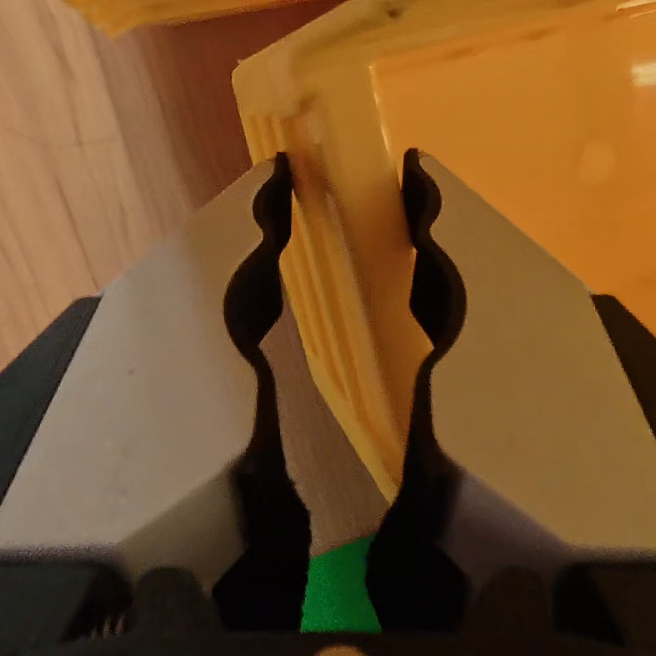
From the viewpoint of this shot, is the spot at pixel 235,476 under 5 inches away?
Yes.
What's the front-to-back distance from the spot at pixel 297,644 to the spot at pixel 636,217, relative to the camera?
Depth difference is 6.9 inches.
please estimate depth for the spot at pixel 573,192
8.8 inches.
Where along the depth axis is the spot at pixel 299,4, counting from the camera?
10.2 inches, roughly.
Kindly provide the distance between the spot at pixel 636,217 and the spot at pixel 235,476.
It's about 8.2 inches.
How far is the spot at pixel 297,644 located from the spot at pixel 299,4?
About 10.2 inches.
